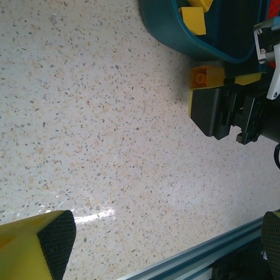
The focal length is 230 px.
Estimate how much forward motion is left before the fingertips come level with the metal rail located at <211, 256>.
0.207 metres
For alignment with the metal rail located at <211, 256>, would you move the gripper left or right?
right
